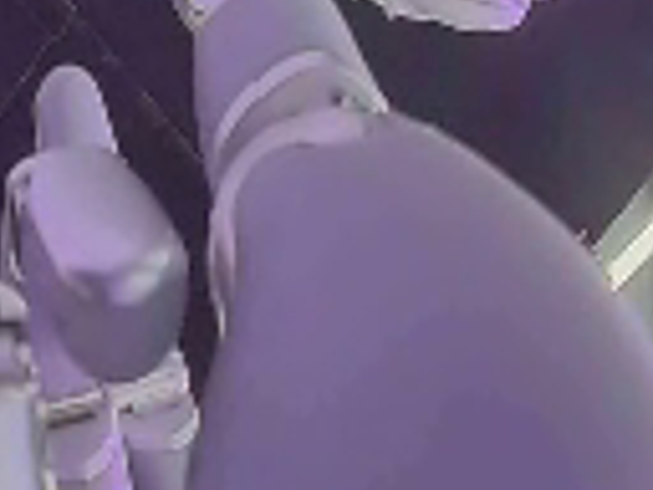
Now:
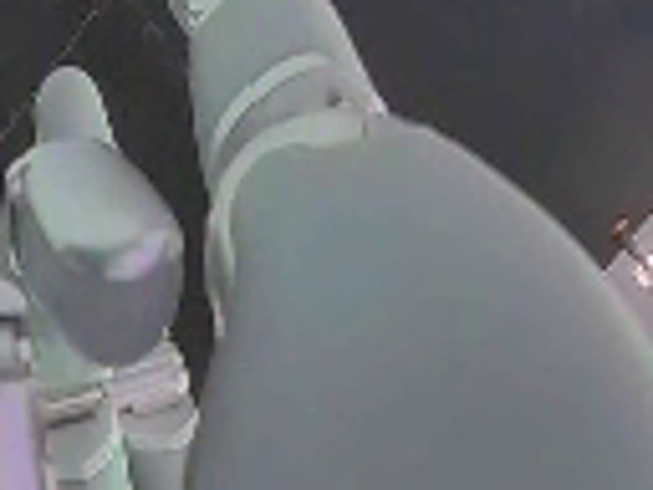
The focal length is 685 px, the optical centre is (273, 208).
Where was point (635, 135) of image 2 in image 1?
[591, 147]
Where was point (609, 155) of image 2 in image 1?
[566, 170]
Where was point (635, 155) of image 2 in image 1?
[592, 167]
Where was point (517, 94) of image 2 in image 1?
[472, 111]
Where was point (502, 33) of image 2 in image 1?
[456, 51]
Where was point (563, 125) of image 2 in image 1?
[519, 140]
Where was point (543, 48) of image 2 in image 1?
[497, 64]
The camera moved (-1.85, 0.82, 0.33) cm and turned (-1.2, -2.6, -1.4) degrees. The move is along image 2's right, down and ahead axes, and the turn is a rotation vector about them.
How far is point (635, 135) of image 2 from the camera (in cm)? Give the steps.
Match in image 1: (591, 147)
Lens distortion: too large to triangulate
Estimated depth ≈ 108.0 cm
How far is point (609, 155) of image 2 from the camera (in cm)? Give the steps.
Match in image 1: (566, 170)
Lens distortion: too large to triangulate
Estimated depth ≈ 109.1 cm
